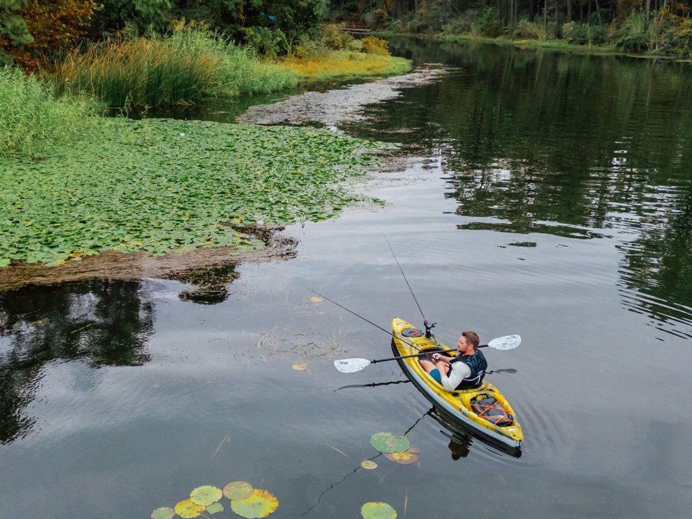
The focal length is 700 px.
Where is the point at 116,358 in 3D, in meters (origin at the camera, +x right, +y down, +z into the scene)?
(-2.10, 0.90, 6.25)

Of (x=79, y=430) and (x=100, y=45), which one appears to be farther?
(x=100, y=45)

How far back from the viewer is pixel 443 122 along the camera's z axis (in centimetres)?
2023

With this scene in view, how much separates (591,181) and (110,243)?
899cm

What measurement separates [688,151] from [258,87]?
46.3 feet

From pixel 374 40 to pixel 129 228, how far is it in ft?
121

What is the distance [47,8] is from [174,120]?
4.38 m

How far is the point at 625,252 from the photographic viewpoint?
30.7ft

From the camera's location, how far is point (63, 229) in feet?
29.4

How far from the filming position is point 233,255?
8.64 meters

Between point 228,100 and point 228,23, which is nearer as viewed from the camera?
point 228,100

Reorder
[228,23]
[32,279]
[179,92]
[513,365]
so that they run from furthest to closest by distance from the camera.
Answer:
1. [228,23]
2. [179,92]
3. [32,279]
4. [513,365]

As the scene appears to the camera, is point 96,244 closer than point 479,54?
Yes

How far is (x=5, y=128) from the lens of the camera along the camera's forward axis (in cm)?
1233

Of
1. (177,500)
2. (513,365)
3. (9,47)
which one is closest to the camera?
(177,500)

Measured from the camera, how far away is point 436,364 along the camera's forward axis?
19.4ft

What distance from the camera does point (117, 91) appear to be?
18.6 meters

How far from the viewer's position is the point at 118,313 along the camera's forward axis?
7064 millimetres

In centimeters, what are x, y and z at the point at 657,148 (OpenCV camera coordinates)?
(717, -257, 1687)

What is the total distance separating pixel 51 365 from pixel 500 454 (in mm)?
3862

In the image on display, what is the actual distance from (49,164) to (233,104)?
10.6 metres

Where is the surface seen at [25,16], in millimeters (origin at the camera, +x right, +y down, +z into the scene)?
(-7914, -6013, 16757)

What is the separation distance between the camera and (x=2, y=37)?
16555 millimetres
